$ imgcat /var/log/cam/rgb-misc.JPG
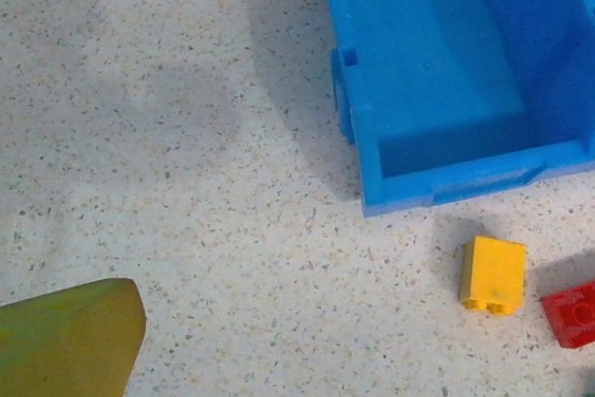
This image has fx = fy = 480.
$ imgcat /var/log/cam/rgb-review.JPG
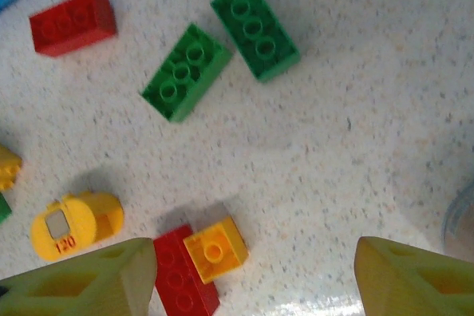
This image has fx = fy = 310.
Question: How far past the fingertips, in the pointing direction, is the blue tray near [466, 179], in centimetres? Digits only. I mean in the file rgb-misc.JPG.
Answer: 17.1

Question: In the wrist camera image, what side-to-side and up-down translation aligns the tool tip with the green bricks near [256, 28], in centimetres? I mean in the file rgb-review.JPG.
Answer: 0.2 right, then 4.6 up

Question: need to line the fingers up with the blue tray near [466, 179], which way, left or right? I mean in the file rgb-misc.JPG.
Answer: right

